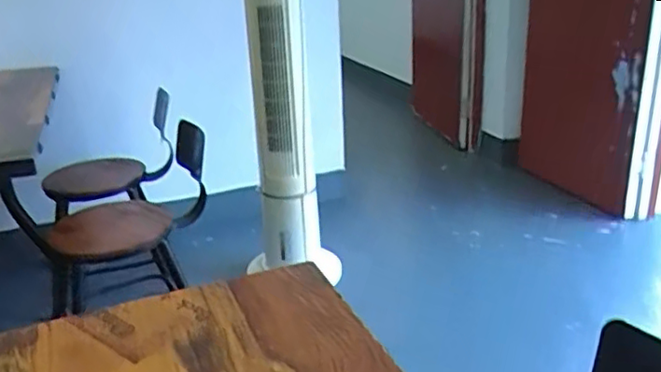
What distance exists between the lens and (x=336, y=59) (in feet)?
7.688

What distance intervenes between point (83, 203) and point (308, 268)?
130.0 centimetres

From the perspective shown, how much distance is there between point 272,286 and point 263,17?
104.4 cm

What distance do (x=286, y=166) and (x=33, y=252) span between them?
3.222ft

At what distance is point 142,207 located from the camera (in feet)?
5.865

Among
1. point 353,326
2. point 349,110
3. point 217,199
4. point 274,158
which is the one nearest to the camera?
point 353,326

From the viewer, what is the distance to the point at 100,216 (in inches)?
71.77

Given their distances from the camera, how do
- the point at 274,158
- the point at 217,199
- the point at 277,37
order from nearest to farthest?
the point at 277,37, the point at 274,158, the point at 217,199

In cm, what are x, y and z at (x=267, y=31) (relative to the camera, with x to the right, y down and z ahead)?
(-16.8, -41.1, 165.9)

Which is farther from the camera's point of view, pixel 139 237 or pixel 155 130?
pixel 155 130

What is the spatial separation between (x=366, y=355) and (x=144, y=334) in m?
0.244

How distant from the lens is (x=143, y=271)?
1758 mm

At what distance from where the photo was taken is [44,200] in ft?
6.171

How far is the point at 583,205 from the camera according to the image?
2.381 m

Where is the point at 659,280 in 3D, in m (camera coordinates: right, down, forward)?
(1.009, 0.290, 1.931)

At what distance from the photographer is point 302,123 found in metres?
1.878

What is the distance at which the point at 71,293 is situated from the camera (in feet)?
5.493

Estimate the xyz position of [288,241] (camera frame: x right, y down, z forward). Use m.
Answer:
(-0.125, 0.166, 1.873)

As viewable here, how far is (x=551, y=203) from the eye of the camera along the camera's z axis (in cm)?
235.3

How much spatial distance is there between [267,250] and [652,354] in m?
1.453

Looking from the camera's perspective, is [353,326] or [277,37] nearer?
[353,326]

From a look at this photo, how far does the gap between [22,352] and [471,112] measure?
2045 mm

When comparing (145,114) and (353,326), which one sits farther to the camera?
(145,114)
